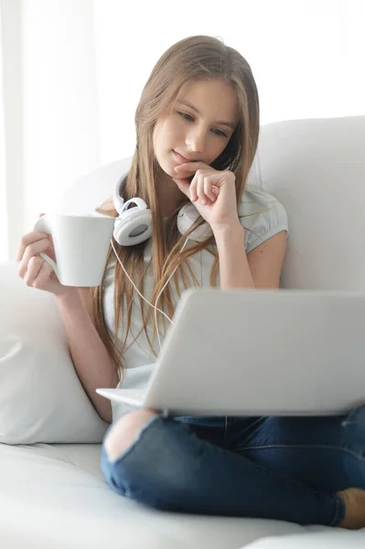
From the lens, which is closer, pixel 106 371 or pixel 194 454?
pixel 194 454

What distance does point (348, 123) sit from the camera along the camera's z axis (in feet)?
4.61

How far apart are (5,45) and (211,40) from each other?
4.97ft

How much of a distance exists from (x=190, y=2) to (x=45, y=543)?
1.81 m

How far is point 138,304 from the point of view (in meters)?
1.40

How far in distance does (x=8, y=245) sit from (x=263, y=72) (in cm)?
116

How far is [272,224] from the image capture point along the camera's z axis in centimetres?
138

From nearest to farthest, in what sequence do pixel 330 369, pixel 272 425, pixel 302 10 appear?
pixel 330 369 → pixel 272 425 → pixel 302 10

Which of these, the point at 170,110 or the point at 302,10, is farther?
the point at 302,10

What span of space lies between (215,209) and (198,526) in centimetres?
60

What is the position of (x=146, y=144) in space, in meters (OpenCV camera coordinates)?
(-0.07, -0.25, 1.47)

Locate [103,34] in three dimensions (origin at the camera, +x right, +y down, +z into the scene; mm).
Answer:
(-265, -807, 2611)

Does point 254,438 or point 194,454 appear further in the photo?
point 254,438

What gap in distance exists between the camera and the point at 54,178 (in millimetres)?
2760

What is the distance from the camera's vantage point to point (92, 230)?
3.44 ft

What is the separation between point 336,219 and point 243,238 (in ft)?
0.53

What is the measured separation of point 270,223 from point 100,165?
140cm

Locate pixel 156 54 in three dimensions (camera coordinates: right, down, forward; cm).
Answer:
(-8, -68, 241)

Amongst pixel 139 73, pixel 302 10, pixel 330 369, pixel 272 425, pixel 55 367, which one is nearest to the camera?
pixel 330 369

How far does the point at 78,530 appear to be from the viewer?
2.72 ft

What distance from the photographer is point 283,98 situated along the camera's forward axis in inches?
80.3

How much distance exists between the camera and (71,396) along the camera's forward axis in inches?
51.0

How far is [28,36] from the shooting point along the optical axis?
2.77m
